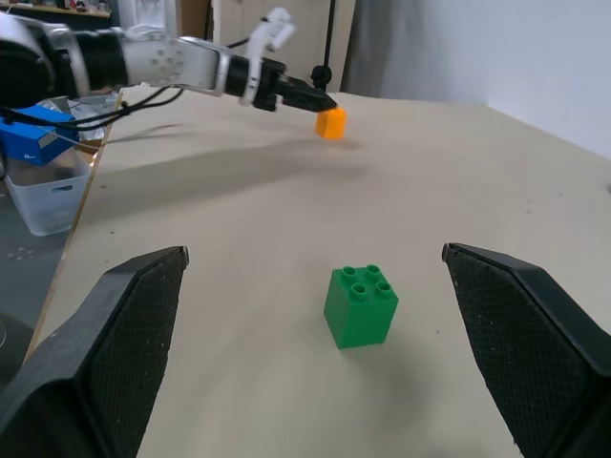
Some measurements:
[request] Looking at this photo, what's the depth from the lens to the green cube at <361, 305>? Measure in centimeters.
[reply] about 21.3 centimeters
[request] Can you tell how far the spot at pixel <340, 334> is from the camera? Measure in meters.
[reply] about 0.225 meters
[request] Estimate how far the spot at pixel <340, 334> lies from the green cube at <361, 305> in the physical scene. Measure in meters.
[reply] about 0.025 meters
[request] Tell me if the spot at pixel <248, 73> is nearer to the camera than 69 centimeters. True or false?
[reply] true
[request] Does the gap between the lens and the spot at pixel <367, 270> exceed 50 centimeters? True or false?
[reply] false
